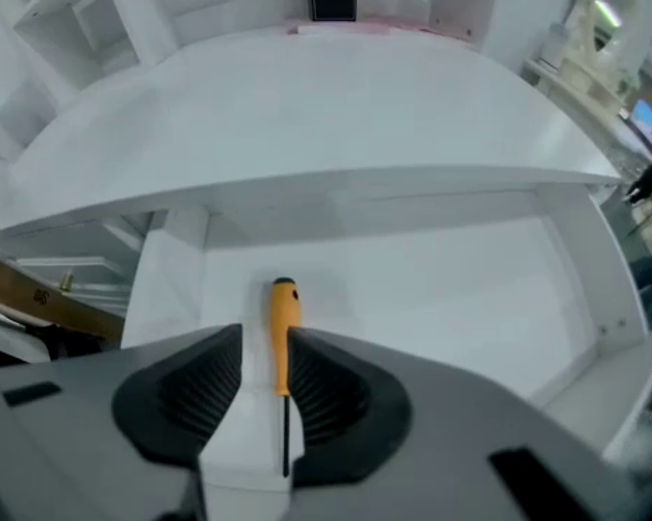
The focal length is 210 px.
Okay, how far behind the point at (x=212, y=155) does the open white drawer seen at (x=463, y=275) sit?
0.129 m.
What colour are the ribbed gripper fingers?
Black.
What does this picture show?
A gripper with two black fingers is positioned around an orange-handled screwdriver at an open, otherwise empty white drawer beneath a white surface.
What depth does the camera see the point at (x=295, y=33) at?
0.260 m.
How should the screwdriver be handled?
Grip it firmly by its handle and keep the tip pointed away from people.
